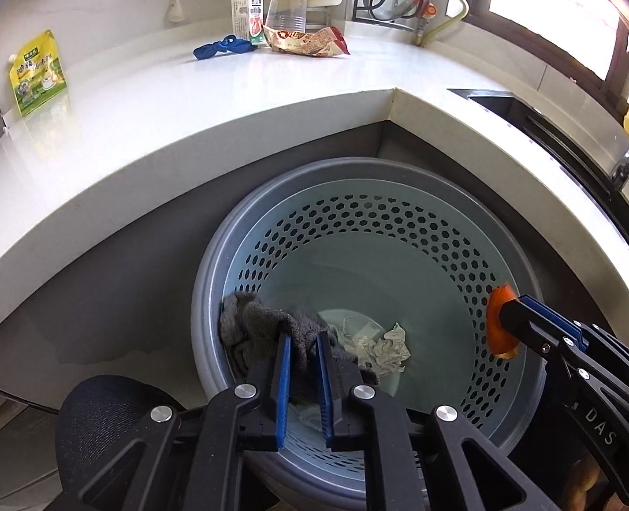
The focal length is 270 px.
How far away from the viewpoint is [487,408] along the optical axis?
16.1 cm

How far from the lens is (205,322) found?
0.453ft

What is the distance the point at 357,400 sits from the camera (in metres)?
0.07

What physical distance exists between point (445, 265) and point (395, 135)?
0.496ft

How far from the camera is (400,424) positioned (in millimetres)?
59

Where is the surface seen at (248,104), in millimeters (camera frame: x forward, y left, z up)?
(152, 41, 99)

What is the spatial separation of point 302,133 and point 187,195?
3.63 inches

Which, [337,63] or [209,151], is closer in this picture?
[209,151]

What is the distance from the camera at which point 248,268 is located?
0.699 ft

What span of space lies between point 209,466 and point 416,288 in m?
0.31

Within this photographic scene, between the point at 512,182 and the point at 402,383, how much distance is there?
29.9 cm

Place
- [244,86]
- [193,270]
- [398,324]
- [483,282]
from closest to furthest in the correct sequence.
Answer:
[244,86], [193,270], [483,282], [398,324]

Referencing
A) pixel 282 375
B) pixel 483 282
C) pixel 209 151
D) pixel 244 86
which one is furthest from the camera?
pixel 483 282

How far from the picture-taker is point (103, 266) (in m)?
0.14

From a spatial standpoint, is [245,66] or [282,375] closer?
[282,375]

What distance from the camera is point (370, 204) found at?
0.27 metres

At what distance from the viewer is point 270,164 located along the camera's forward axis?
0.19m

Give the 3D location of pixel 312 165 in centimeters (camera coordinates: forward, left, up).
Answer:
(21.6, 0.1, 7.5)

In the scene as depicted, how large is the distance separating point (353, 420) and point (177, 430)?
51 mm

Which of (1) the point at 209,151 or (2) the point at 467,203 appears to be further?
(2) the point at 467,203

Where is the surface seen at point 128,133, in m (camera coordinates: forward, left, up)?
(0.130, 0.117, 0.081)

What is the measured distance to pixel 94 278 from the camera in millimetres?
133

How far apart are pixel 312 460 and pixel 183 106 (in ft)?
0.78
